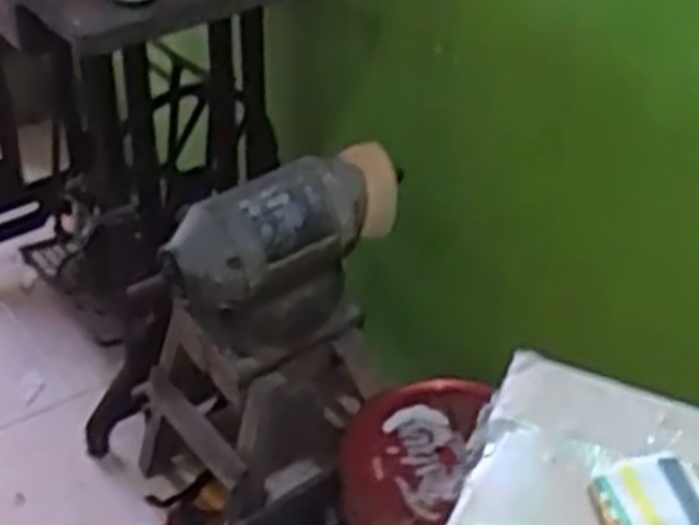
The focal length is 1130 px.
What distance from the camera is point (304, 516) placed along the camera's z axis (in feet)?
4.923

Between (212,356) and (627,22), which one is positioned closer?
(627,22)

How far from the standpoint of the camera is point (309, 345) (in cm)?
139.3

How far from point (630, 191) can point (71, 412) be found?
2.916 ft

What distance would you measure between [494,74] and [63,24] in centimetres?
45.4

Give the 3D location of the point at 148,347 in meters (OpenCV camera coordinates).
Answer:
(-0.287, 0.121, 1.598)

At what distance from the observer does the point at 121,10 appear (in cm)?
111.2

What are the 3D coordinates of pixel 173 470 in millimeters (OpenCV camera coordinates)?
(-254, 301, 1613)

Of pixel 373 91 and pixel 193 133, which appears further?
pixel 193 133

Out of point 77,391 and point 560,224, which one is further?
point 77,391

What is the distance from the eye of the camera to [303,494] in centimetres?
153.0

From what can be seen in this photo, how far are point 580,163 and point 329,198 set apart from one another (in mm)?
288

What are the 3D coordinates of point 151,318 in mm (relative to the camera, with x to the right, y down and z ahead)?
(-284, 81, 1606)

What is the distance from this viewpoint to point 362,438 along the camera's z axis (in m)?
1.430

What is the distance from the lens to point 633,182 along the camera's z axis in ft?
4.314

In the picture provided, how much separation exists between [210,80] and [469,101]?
1.238ft

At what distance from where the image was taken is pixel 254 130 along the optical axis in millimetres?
1543

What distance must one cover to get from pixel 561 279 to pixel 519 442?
0.856 meters

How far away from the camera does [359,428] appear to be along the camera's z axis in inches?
57.46

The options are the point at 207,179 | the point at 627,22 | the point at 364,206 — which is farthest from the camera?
the point at 207,179

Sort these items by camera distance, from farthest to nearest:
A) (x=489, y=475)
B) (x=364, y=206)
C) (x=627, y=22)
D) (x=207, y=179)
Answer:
(x=207, y=179) → (x=364, y=206) → (x=627, y=22) → (x=489, y=475)

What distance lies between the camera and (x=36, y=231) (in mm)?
1965

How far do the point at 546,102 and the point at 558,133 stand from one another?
5.5 centimetres
